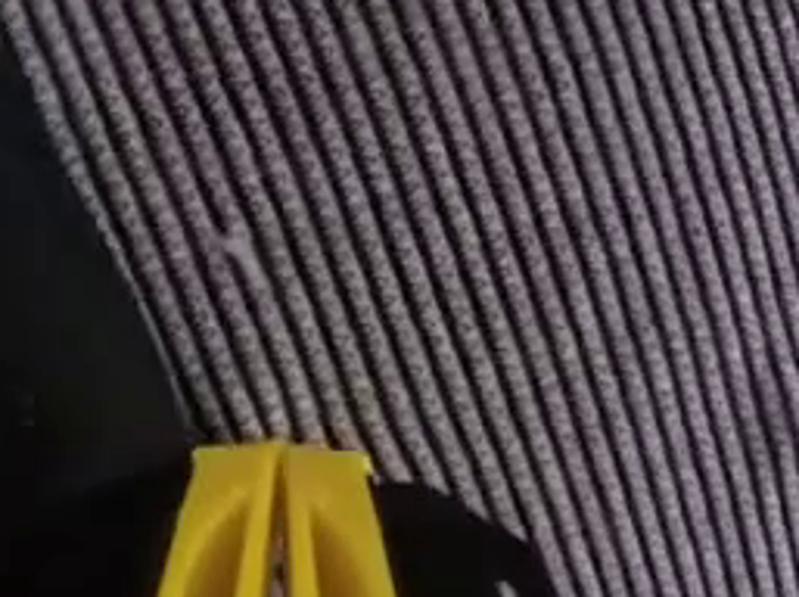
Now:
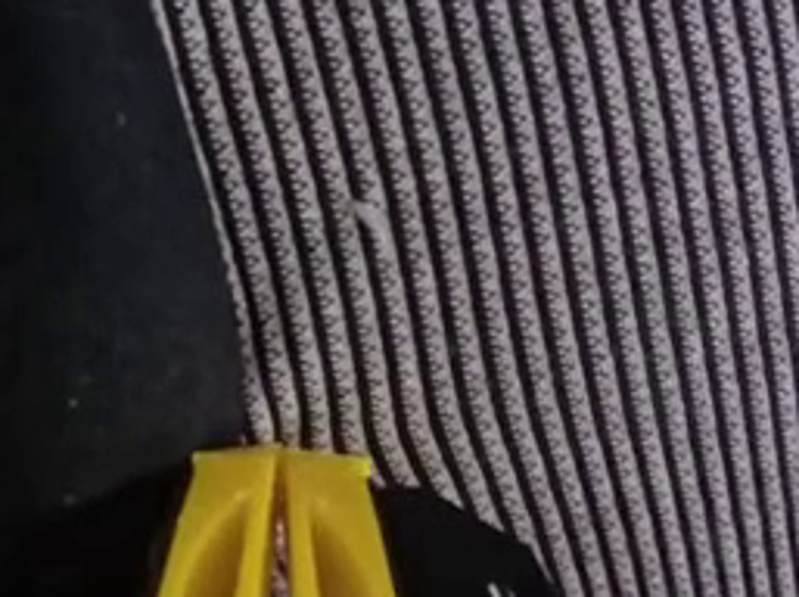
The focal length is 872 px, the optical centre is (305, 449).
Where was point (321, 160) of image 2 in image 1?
[183, 202]
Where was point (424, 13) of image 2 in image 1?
[261, 55]
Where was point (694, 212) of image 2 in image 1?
[546, 214]
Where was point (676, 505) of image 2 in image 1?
[571, 501]
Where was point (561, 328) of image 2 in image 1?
[436, 337]
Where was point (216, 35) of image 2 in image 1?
[68, 96]
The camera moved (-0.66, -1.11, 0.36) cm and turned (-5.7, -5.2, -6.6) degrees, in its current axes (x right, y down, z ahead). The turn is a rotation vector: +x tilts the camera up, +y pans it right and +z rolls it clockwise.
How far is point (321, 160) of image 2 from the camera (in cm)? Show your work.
Match in image 1: (183, 202)
Lens distortion: too large to triangulate
Estimated depth ~ 15.8 cm
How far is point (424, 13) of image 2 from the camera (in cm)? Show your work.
Match in image 1: (261, 55)
Lens distortion: too large to triangulate
Estimated depth ~ 14.6 cm
